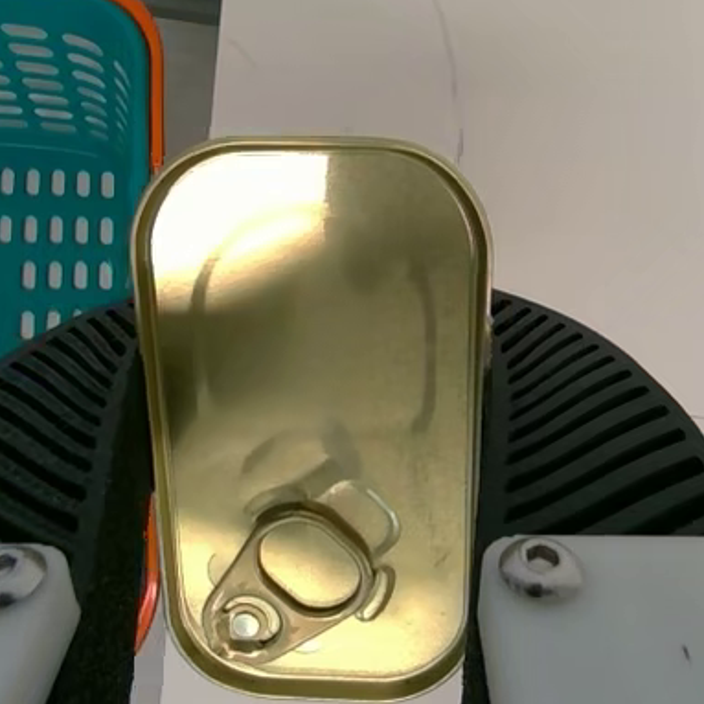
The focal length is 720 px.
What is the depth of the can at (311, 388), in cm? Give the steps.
Physical span ≈ 8.9 cm
Opposite edges: (311, 140), (311, 697)
Span in the image = 697 − 140 = 557 px
Distance from the camera = focal length × physical span ÷ span in the image = 720 × 8.9 ÷ 557 = 11.5 cm
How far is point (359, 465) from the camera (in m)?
0.11
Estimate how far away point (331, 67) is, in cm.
36.9
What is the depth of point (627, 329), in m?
0.38
